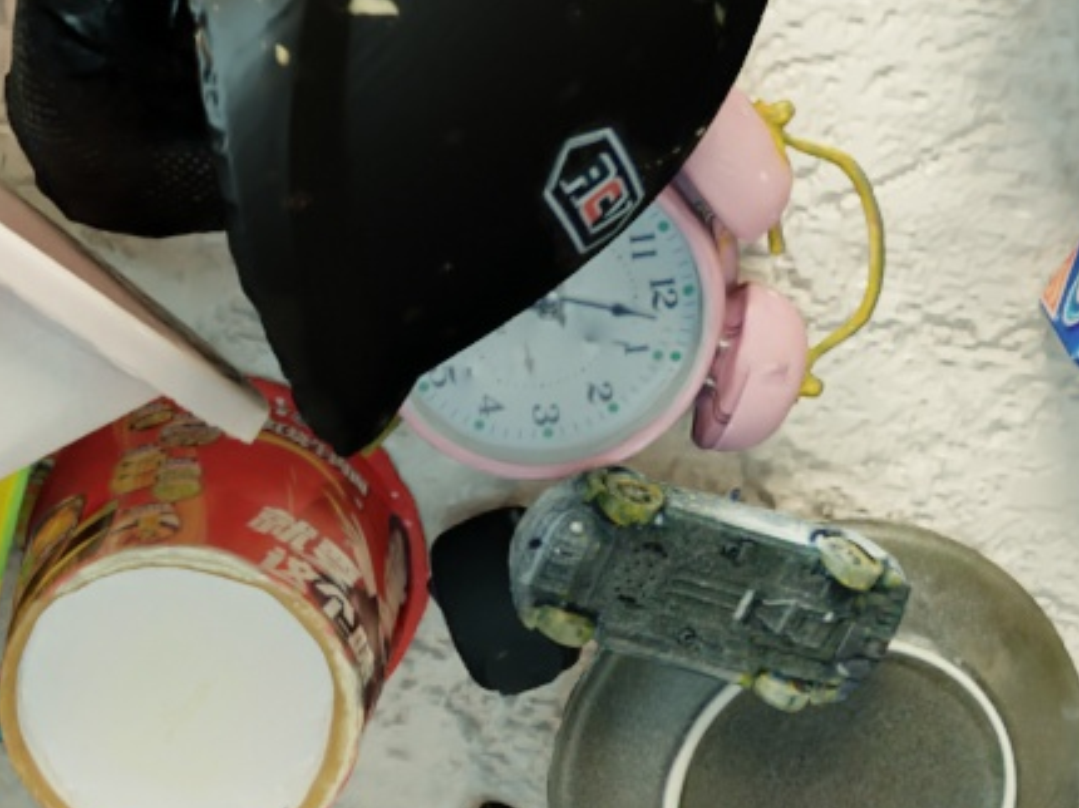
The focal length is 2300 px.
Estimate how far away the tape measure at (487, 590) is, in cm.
72.7
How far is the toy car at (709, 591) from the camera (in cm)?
68.5
